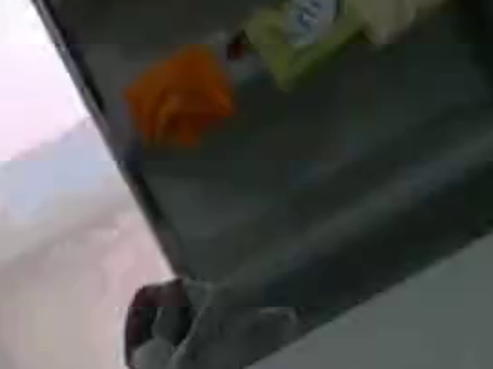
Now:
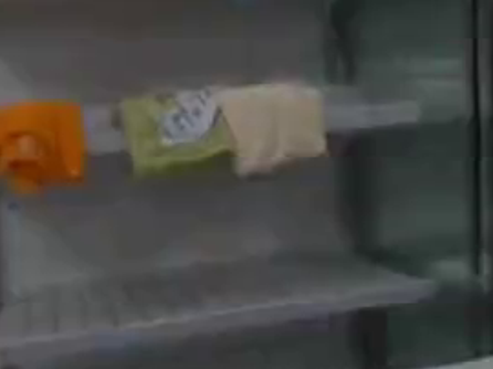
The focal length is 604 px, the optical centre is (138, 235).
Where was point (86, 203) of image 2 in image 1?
[227, 143]
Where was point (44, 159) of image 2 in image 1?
[195, 105]
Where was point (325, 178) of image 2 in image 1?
[447, 26]
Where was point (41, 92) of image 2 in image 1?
[146, 58]
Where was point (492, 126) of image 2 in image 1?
out of view
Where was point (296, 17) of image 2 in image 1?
out of view
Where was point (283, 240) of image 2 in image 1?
[427, 103]
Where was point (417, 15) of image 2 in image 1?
out of view
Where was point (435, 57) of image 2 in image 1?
out of view
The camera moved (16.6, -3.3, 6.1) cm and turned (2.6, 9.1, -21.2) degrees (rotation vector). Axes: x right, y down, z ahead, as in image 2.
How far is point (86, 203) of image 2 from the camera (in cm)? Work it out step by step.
In image 1: (227, 143)
Lens distortion: small
With the camera's turn undone = (227, 143) rotated by (-2.6, -9.1, 21.2) degrees = (154, 192)
Shift in x = 154 - 86 = 68 px
Pixels from centre = 154 - 138 = 16 px
Depth = (focal length * move right - pixels from centre * move ahead) / shift = (604 * 16.6 - 16 * 6.1) / 68 = (10026.4 - 97.6) / 68 = 9928.8 / 68 = 146.0 cm
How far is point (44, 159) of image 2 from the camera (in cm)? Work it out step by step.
In image 1: (195, 105)
Lens distortion: small
With the camera's turn undone = (195, 105) rotated by (-2.6, -9.1, 21.2) degrees = (138, 145)
Shift in x = 138 - 44 = 94 px
Pixels from centre = 138 - 138 = 0 px
Depth = (focal length * move right - pixels from centre * move ahead) / shift = (604 * 16.6 - 0 * 6.1) / 94 = (10026.4 - 0) / 94 = 10026.4 / 94 = 106.7 cm
